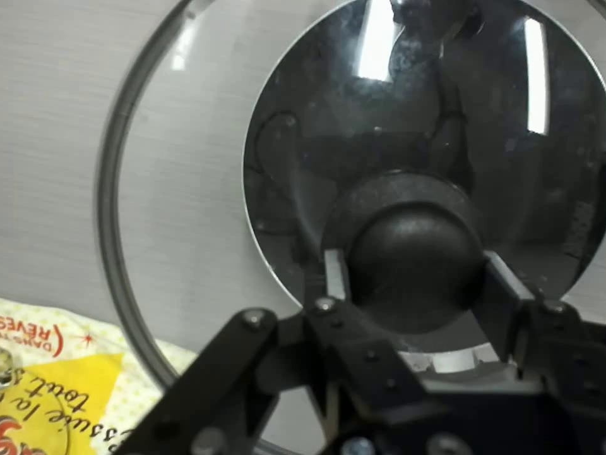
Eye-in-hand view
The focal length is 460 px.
From the camera's viewpoint, the farther of the point at <514, 278> and the point at <257, 71> is the point at <257, 71>.
The camera sees the point at <163, 233> at a depth of 17.9 in.
As the crow flies, the point at <163, 233> to the point at <185, 77> is 5.8 in.
Between the point at <185, 77> and the point at <366, 133>, the one that comes first in depth is the point at <366, 133>.
